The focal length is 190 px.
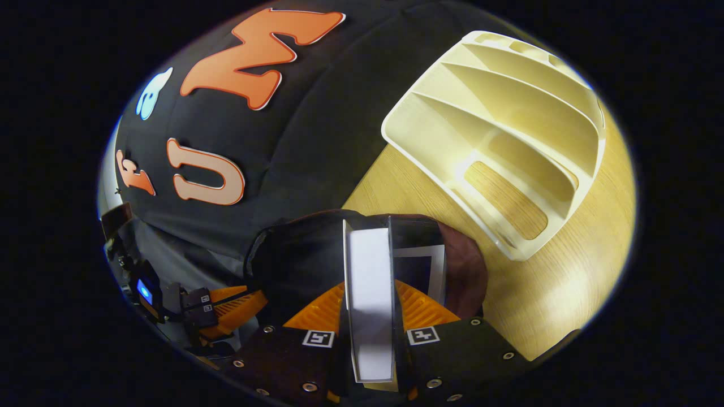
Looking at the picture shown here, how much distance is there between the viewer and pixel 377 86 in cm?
36.8

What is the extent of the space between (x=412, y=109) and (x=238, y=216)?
598 mm

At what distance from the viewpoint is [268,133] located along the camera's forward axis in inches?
14.95

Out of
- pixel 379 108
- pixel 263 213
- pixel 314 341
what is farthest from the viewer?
pixel 263 213

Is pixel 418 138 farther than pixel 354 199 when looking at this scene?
No

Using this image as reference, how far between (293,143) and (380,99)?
269 millimetres

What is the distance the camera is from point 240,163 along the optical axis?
0.408 metres

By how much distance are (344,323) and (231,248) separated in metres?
0.686

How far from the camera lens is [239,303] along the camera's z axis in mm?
122

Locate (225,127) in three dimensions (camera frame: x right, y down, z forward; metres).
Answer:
(-0.349, -0.234, 0.313)

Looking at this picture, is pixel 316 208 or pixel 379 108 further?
pixel 316 208

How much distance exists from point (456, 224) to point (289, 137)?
447 millimetres

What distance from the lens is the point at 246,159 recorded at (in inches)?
16.14

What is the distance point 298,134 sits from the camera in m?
0.414

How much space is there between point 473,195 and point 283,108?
0.459 meters

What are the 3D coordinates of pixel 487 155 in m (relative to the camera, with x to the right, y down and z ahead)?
(0.218, -0.105, 0.247)

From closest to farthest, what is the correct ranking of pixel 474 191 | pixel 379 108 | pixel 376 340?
pixel 376 340
pixel 474 191
pixel 379 108

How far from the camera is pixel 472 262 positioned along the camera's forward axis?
0.714 ft

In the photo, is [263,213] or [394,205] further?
[263,213]

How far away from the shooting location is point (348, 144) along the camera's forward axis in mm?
490

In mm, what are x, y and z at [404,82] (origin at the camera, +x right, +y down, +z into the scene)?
(116, -395, 373)

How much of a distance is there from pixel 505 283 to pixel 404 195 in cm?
31.6

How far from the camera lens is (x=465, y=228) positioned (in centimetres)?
27.0
